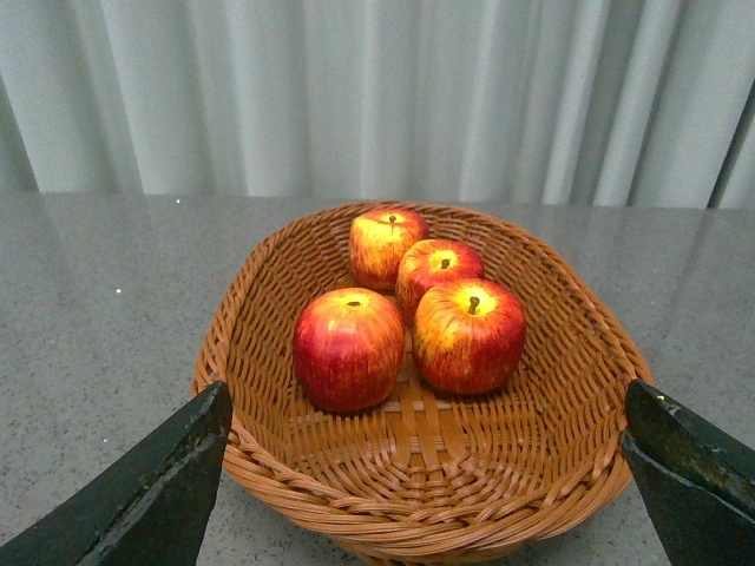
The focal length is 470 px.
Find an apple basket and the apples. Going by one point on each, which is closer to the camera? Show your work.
Apple basket: at (413, 519), depth ~ 16.6 cm
Apples: at (350, 347), depth ~ 25.5 cm
Depths: 16.6 < 25.5
Closer to the camera: apple basket
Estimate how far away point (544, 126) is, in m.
0.64
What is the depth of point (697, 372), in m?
0.35
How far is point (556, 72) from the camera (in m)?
0.61
